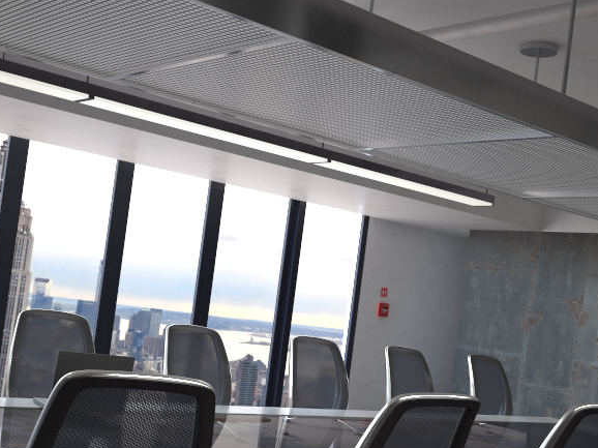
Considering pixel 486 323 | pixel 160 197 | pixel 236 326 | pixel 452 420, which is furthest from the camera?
pixel 486 323

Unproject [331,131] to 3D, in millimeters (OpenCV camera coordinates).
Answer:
(173, -493, 4977)

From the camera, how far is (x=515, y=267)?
1066cm

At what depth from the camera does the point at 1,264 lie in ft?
27.2

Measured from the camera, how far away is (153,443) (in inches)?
89.6

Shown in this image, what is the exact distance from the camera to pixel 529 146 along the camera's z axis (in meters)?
4.73

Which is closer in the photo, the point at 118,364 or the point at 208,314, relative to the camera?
the point at 118,364

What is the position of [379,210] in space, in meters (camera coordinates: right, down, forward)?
(0.90, -0.15, 10.41)

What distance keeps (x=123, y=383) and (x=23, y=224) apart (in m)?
6.73

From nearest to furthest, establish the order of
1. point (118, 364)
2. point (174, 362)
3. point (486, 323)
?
point (118, 364)
point (174, 362)
point (486, 323)

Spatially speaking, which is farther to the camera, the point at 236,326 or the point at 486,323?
the point at 486,323

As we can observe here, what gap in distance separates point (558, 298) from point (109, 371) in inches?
345

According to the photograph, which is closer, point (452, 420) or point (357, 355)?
point (452, 420)

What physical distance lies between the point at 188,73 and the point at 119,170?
17.1 feet

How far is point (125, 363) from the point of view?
4.19 metres

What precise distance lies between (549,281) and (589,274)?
48cm

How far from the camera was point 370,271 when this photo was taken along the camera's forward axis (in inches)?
447

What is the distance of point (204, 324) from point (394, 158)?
188 inches

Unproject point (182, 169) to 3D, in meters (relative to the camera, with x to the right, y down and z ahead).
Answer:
(-1.14, -0.53, 8.96)

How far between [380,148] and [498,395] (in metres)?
2.96

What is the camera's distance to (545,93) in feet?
13.9

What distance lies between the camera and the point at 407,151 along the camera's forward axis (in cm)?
529

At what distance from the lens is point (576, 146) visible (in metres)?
4.59
